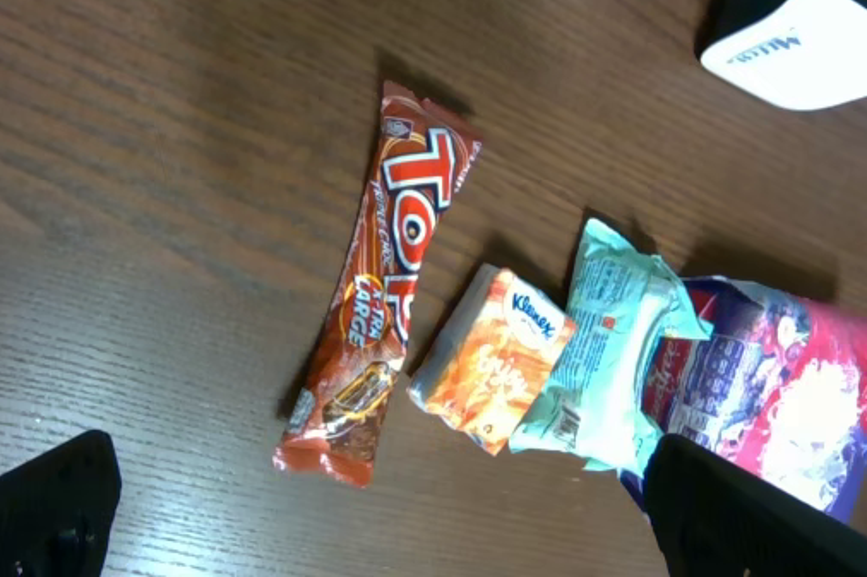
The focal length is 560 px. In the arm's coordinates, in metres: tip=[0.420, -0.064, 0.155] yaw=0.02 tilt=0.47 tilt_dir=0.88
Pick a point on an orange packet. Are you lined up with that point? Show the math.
Orange packet: pixel (504, 336)
Spot straight below the gripper: (262, 307)
Offset right in the image ~ 0.101 m
Offset up in the image ~ -0.010 m
Image right, in the arm's axes = (cos(yaw), sin(yaw)) = (cos(0.02), sin(0.02)) = (1.000, 0.020)
Image up, in the arm's axes = (-sin(yaw), cos(yaw)) = (-0.020, 1.000)
Move = offset right * image right + offset up * image up = 0.101 * (1.000, 0.020) + (-0.010) * (-0.020, 1.000) = (0.101, -0.008) m
Goal = tip + move = (0.420, -0.064) + (0.101, -0.008) = (0.521, -0.072) m
Distance to move = sqrt(0.101**2 + (-0.008)**2) = 0.101 m
Lined up (within 0.02 m)? 0.101 >= 0.02, so no
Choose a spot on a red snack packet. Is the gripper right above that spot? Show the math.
Red snack packet: pixel (429, 146)
Spot straight below the gripper: (262, 307)
Offset right in the image ~ 0.064 m
Offset up in the image ~ 0.071 m
Image right, in the arm's axes = (cos(yaw), sin(yaw)) = (cos(0.02), sin(0.02)) = (1.000, 0.020)
Image up, in the arm's axes = (-sin(yaw), cos(yaw)) = (-0.020, 1.000)
Move = offset right * image right + offset up * image up = 0.064 * (1.000, 0.020) + 0.071 * (-0.020, 1.000) = (0.063, 0.072) m
Goal = tip + move = (0.420, -0.064) + (0.063, 0.072) = (0.483, 0.008) m
Distance to move = sqrt(0.063**2 + 0.072**2) = 0.096 m
Lined up (within 0.02 m)? 0.096 >= 0.02, so no
